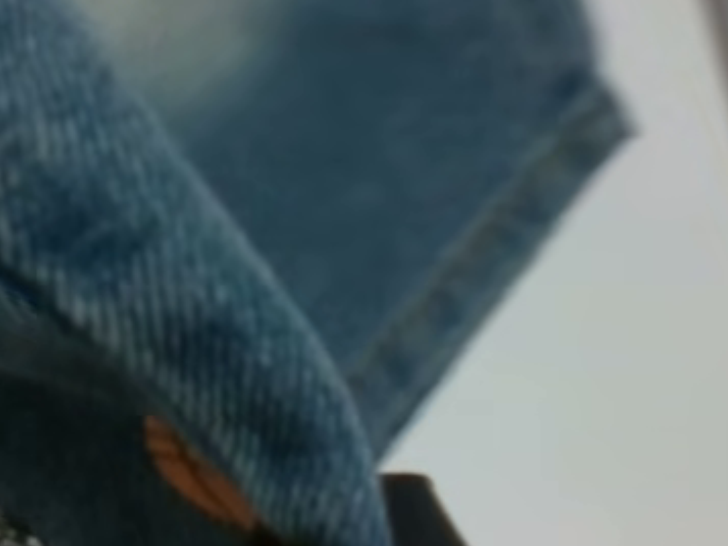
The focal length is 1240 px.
Operator: Less than 27 inches from the camera: is that where pixel column 635, row 229 is?
Robot: Yes
Operator: Less than 20 inches from the camera: is that where pixel column 412, row 402 is?
Robot: Yes
Operator: Less than 7 inches from the camera: is that where pixel column 447, row 172 is?
Robot: No
